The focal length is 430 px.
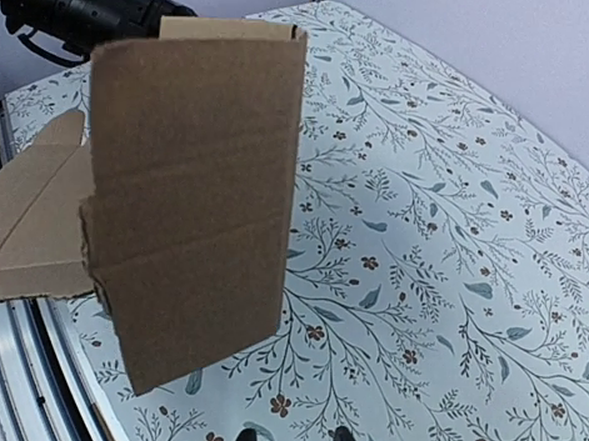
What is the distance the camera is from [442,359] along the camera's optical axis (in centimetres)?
35.9

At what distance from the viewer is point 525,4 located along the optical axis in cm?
54.2

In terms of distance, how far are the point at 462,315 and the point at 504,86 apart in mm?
456

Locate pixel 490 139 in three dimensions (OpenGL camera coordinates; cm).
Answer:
(29.1, 12.1, -58.0)

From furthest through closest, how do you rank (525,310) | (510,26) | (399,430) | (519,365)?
1. (510,26)
2. (525,310)
3. (519,365)
4. (399,430)

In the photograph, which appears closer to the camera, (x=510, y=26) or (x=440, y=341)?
(x=440, y=341)

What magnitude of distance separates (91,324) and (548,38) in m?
0.714

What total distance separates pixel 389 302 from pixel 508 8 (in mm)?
523

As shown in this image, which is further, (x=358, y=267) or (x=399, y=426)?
(x=358, y=267)

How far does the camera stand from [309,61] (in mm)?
668

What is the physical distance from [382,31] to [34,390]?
809 millimetres

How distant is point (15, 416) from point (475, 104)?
28.86 inches

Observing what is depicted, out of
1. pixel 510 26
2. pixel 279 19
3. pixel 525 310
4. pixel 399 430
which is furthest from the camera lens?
pixel 279 19

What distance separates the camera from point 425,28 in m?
0.728

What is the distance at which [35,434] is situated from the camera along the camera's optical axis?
27.7 centimetres

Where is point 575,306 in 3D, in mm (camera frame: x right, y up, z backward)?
(317, -96, -403)

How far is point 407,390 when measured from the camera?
1.110ft

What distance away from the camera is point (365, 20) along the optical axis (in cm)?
81.0

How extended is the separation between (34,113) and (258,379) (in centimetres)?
50.6

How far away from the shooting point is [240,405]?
321 mm

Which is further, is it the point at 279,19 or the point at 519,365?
the point at 279,19

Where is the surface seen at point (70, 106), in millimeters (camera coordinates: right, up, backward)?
(-329, 169, -555)

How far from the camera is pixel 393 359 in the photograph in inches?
14.05
